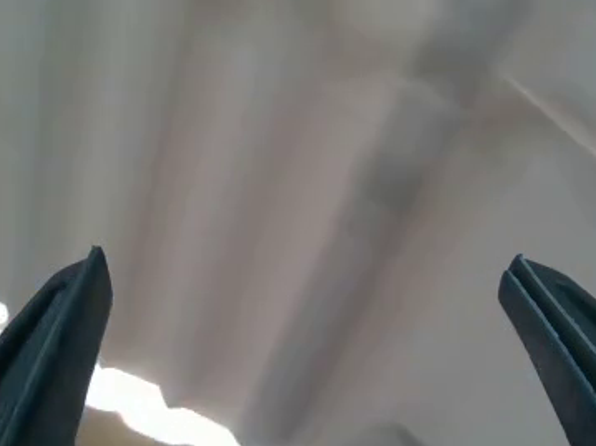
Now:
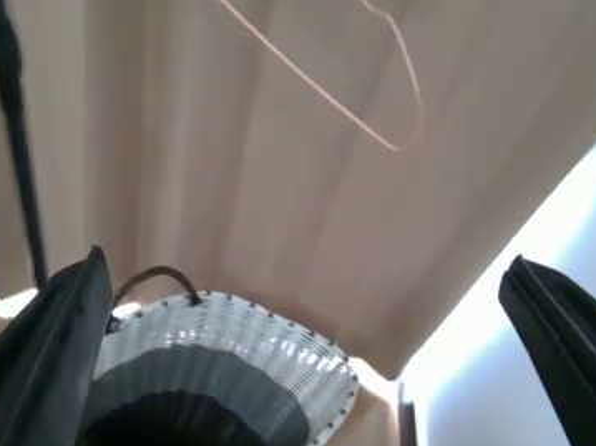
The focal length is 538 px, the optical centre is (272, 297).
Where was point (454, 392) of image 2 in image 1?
out of view
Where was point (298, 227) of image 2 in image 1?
[517, 429]
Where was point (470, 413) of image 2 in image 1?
out of view
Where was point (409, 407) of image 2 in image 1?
out of view
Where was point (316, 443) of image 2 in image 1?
out of view
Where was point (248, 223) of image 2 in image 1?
[461, 409]
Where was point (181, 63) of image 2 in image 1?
[472, 237]
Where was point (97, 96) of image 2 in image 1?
[374, 248]
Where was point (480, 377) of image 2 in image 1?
out of view
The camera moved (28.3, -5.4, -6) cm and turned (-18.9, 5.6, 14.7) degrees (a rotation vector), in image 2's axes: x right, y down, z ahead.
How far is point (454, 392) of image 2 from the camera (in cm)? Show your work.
In image 1: out of view, so can't triangulate
Depth ≈ 110.7 cm
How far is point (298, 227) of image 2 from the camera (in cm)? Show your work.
In image 1: (517, 429)
Lens distortion: small
Without the rotation = (517, 429) rotated by (18.9, -5.6, -14.7) degrees = (456, 192)
Parallax in x = 456 − 298 = 158 px
Pixels from centre = 456 − 272 = 184 px
Depth = (focal length × move right − pixels from centre × move ahead) ÷ parallax = (538 × 28.3 − 184 × (-6)) ÷ 158 = (15225.4 − (-1104)) ÷ 158 = 16329.4 ÷ 158 = 103.4 cm
